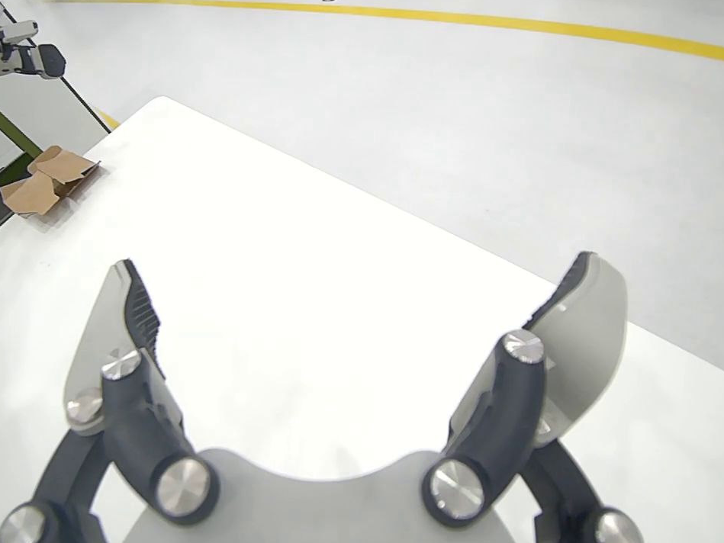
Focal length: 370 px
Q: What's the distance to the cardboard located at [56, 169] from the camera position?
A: The camera is 59.7 centimeters from the cardboard located at [56, 169].
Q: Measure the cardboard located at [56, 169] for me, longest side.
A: About 13.3 centimeters, I think.
